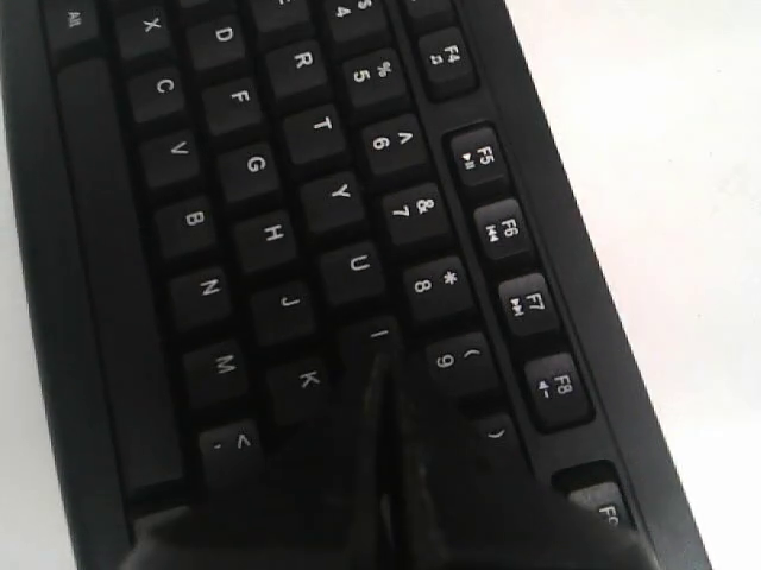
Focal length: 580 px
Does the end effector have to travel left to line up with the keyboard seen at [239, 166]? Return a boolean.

true

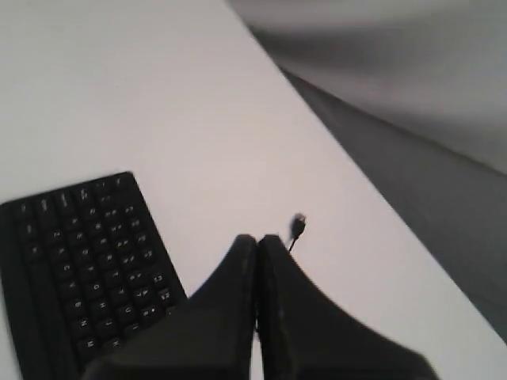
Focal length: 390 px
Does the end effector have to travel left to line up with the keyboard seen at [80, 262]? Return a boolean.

true

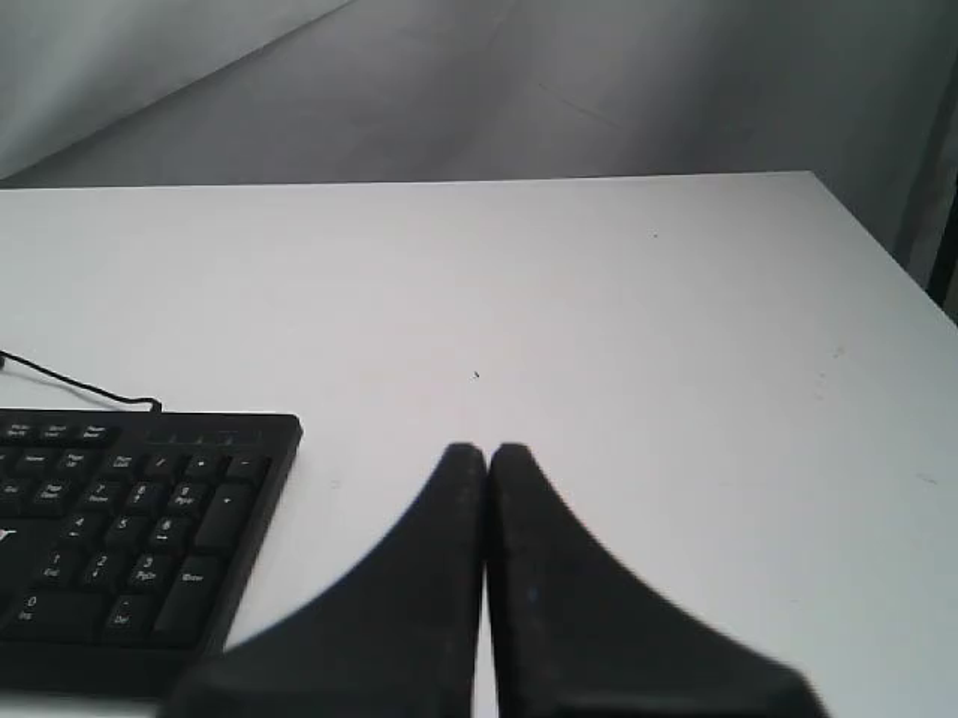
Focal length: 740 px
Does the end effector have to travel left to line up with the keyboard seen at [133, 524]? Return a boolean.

true

